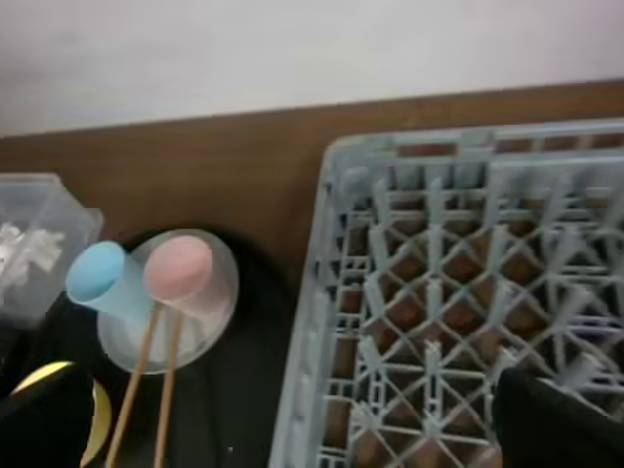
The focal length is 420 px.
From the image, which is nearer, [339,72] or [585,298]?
[585,298]

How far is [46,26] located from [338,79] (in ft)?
1.422

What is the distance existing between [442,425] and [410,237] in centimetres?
19.2

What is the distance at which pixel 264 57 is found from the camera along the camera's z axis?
1.928 ft

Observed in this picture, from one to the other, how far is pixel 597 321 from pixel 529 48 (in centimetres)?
33.7

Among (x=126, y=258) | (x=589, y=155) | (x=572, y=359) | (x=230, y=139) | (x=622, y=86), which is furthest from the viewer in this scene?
(x=230, y=139)

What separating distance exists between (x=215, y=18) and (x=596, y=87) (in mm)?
491

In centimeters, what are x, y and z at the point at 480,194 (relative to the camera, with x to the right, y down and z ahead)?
(18.1, -4.3, 46.5)

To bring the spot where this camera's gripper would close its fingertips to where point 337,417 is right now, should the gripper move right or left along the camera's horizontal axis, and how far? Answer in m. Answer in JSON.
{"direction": "right", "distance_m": 0.027}

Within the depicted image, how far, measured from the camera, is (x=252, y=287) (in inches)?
19.42

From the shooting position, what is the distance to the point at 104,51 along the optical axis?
0.613m

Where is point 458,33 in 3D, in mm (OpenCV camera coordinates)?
(177, -245, 520)

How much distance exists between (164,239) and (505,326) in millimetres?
412

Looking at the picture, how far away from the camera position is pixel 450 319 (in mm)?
411

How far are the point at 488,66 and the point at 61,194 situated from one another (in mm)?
592

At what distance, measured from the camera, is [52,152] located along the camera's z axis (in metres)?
0.747

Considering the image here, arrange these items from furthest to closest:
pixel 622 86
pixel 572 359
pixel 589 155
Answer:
pixel 622 86 > pixel 589 155 > pixel 572 359

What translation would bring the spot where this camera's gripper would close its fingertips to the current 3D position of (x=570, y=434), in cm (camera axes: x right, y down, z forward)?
(4.8, -0.1, -2.3)

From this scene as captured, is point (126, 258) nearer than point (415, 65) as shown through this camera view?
Yes

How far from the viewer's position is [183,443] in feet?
1.364

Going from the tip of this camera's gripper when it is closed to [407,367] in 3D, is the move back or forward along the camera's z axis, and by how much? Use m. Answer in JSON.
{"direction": "forward", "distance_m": 0.299}

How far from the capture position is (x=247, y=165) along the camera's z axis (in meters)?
0.609

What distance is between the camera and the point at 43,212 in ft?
1.803

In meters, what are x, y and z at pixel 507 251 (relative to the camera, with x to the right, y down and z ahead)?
(0.198, 0.018, 0.438)

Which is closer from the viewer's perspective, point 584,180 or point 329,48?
point 584,180

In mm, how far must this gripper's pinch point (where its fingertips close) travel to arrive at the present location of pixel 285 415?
244

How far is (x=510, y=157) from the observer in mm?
437
